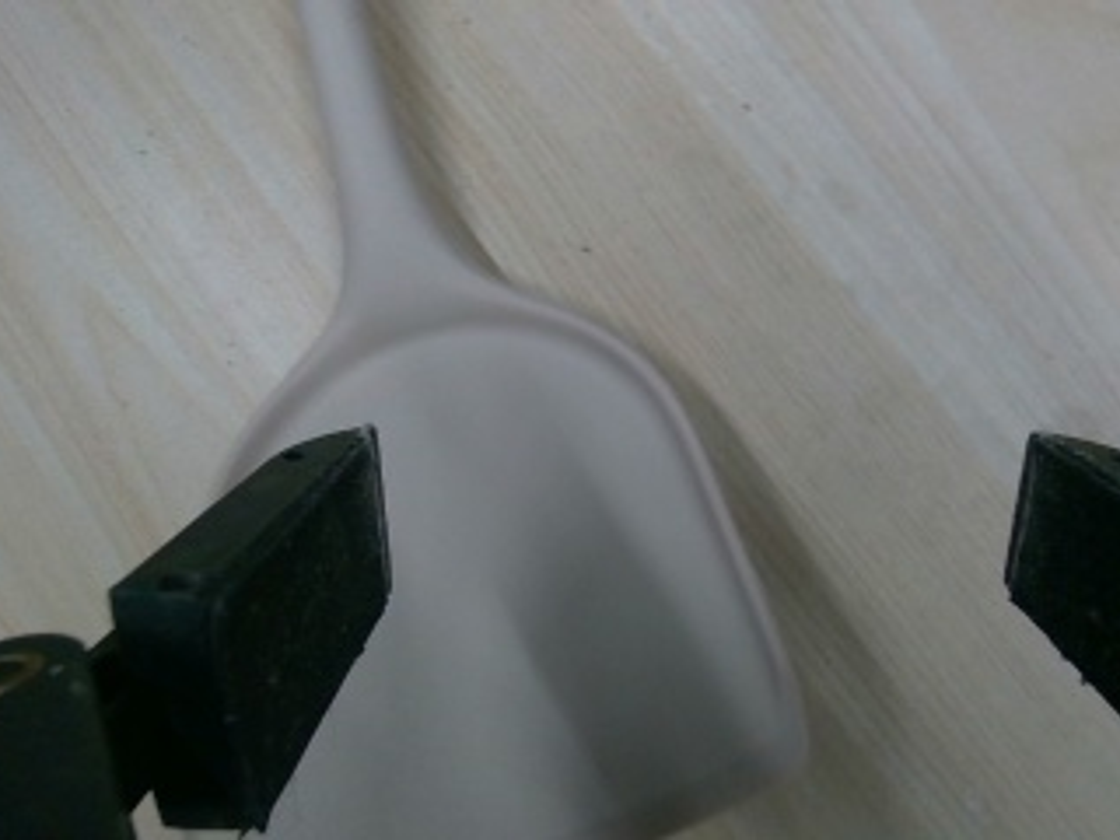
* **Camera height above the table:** 15.0 cm
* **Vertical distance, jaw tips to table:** 3.7 cm
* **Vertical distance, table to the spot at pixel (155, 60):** 0.0 cm
